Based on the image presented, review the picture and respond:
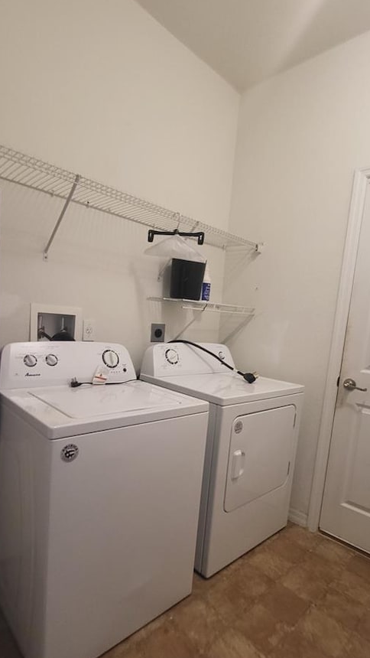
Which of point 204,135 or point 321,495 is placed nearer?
point 321,495

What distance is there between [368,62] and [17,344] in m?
2.22

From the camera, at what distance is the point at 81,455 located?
3.25 ft

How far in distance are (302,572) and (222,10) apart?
9.30 feet

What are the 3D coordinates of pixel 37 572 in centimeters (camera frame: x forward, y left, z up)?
(100, 45, -75)

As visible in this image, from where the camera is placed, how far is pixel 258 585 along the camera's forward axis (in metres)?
1.49

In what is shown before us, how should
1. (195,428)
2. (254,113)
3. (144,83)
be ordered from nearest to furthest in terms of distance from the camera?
(195,428), (144,83), (254,113)

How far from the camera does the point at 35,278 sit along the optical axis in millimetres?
1633

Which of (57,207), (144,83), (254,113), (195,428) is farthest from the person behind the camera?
(254,113)

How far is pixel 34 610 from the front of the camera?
40.0 inches

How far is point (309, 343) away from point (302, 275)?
0.41m

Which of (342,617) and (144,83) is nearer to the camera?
(342,617)

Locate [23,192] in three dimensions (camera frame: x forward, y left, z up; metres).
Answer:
(1.59, 0.69, 0.57)

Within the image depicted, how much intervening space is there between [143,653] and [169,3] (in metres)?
2.87

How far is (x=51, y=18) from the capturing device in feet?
5.45

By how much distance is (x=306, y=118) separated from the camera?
7.21ft

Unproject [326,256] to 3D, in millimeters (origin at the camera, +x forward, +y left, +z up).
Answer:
(2044, -804, 398)

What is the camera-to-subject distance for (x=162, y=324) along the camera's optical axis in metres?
2.17

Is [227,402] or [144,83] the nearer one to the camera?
[227,402]

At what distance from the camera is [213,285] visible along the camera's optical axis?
251 cm

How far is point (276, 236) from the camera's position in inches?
89.8

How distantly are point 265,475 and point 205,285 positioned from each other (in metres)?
1.13

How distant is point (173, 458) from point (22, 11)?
1870mm
